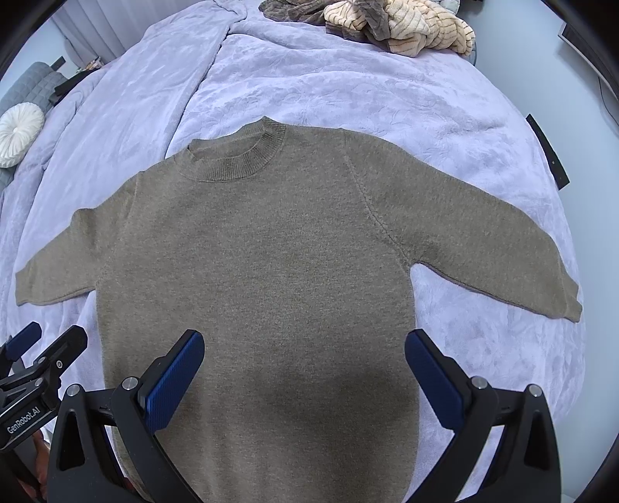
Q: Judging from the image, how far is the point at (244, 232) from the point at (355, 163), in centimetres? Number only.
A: 14.8
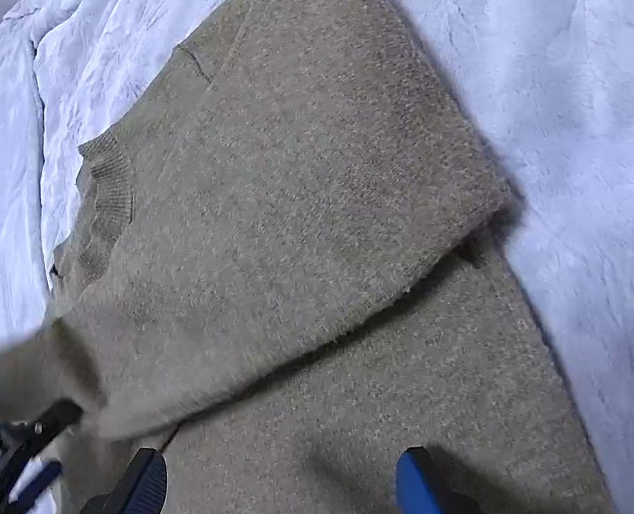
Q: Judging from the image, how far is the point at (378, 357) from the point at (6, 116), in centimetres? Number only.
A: 81.3
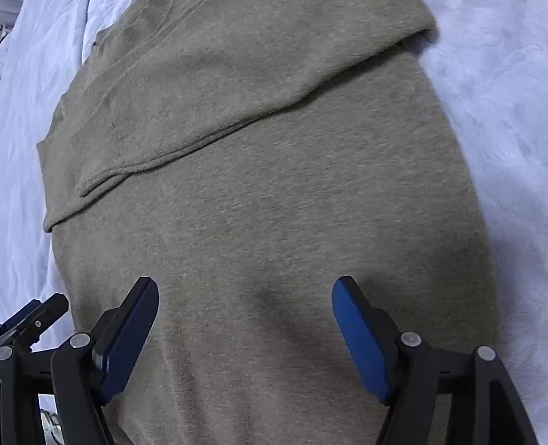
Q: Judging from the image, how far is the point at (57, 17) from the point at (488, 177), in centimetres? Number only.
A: 66.9
